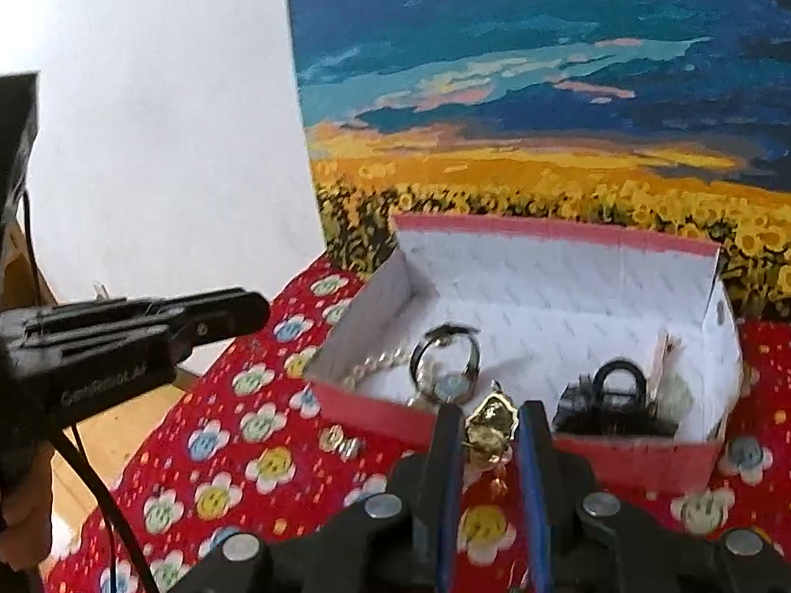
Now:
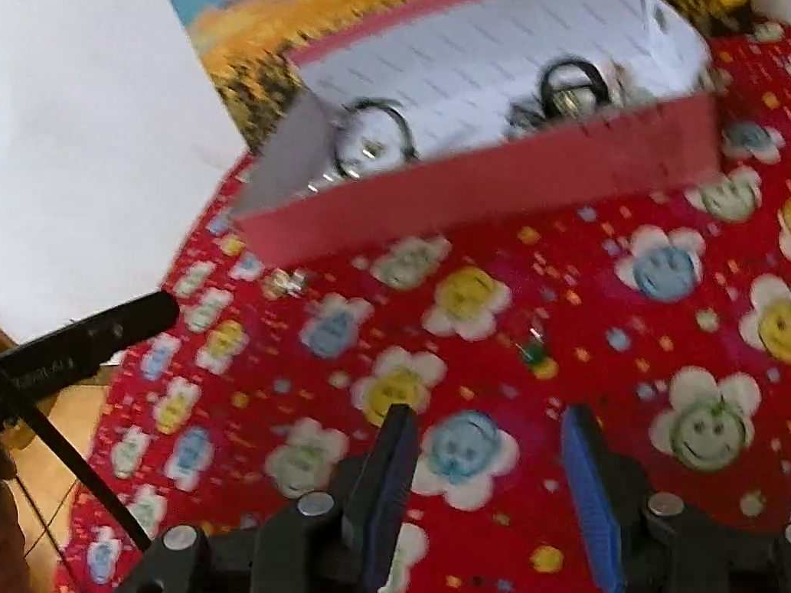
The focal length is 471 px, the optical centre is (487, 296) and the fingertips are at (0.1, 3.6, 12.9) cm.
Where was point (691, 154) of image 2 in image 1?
[688, 477]
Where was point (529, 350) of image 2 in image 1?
[515, 589]
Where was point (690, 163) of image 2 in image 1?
[685, 481]
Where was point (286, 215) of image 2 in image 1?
[355, 399]
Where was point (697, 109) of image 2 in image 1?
[704, 454]
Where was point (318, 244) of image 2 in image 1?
[376, 426]
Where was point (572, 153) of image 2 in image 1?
[598, 456]
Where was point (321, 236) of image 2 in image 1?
[381, 424]
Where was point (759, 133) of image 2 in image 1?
[755, 451]
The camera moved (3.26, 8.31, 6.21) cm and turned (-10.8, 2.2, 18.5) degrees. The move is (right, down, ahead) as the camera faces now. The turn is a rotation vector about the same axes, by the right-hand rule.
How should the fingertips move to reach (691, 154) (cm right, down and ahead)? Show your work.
In image 1: (688, 477)
Lens distortion: too large to triangulate
Depth: about 19.6 cm
Right of the camera: about 9.4 cm
Down from the camera: about -6.6 cm
From the fingertips = (right, down, depth) - fingertips = (9.4, -6.6, 19.6) - (0.1, 3.6, 12.9) = (9.3, -10.2, 6.7) cm
Between the fingers? no
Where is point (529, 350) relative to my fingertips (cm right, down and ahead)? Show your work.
In image 1: (515, 589)
Lens distortion: too large to triangulate
Depth: about 18.4 cm
Right of the camera = (x - centre x) * depth / focal length = (529 - 487) * 18.4 / 471 = 1.6 cm
Down from the camera = (y - centre y) * depth / focal length = (350 - 296) * 18.4 / 471 = 2.1 cm
From the fingertips = (right, down, depth) - fingertips = (1.6, 2.1, 18.4) - (0.1, 3.6, 12.9) = (1.5, -1.5, 5.5) cm
Between the fingers? no
